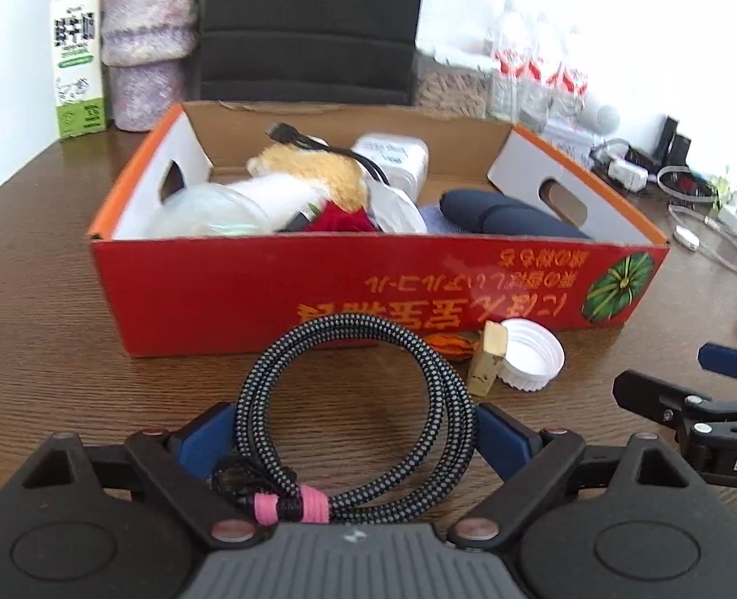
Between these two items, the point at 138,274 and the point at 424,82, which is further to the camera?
the point at 424,82

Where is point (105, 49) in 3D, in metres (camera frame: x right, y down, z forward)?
(-0.321, -0.312, 0.370)

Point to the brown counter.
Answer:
[25, 323]

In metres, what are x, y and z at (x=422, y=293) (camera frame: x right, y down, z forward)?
(0.025, -0.003, 0.195)

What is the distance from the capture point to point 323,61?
43.6cm

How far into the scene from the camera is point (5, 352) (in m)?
0.17

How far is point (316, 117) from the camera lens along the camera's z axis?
34.2 centimetres

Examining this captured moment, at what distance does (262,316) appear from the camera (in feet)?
0.60

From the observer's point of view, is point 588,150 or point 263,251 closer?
point 263,251

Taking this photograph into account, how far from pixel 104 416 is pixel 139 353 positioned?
0.04 metres

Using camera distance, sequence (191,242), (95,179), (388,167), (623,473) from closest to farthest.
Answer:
(623,473)
(191,242)
(388,167)
(95,179)

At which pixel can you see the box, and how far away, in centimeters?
(382, 290), 18.8 centimeters

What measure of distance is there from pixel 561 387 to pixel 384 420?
4.16 inches

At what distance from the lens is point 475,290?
0.20m

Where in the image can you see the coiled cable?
[360,396]

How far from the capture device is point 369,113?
0.35 meters

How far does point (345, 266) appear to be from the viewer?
17.4 centimetres

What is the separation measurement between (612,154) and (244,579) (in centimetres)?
82.4

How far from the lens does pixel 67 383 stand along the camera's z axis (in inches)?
6.55

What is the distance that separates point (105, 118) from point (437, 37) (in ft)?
1.60
